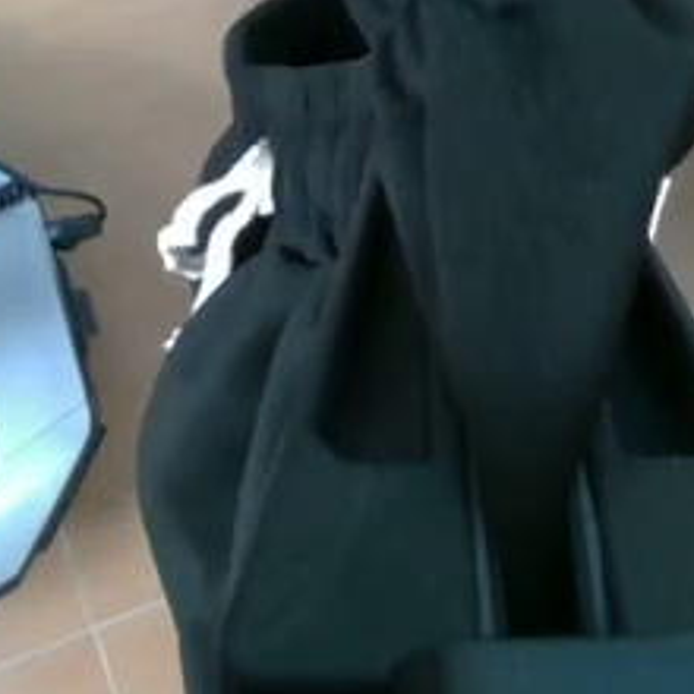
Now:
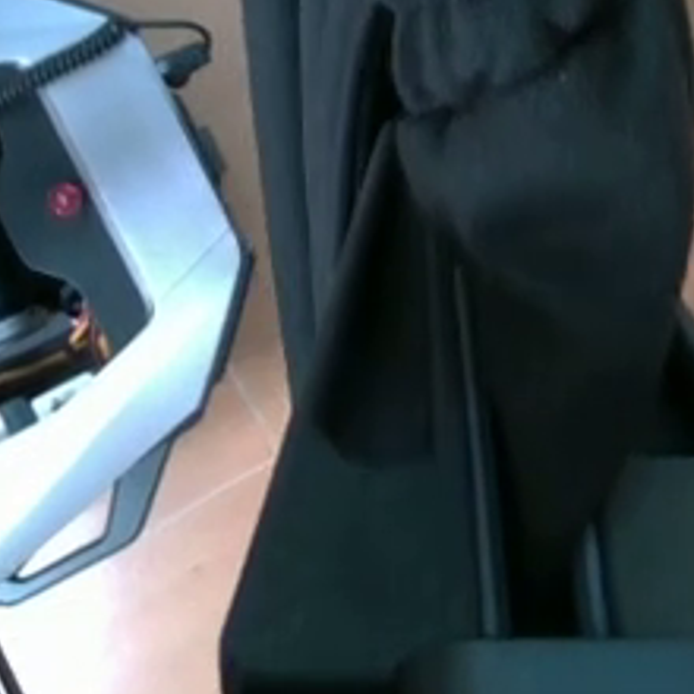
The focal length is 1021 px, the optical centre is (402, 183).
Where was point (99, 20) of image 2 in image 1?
[2, 179]
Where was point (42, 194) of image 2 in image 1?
out of view
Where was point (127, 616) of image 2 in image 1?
out of view
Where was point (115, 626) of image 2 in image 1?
out of view
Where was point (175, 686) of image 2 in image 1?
out of view
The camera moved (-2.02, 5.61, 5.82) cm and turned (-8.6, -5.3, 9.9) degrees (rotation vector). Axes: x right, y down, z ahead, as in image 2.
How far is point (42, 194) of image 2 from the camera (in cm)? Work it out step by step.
Same point in image 1: out of view, so can't triangulate
Depth by eye ≈ 91.8 cm
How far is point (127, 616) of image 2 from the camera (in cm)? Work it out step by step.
Same point in image 1: out of view, so can't triangulate
Depth by eye ≈ 115.6 cm
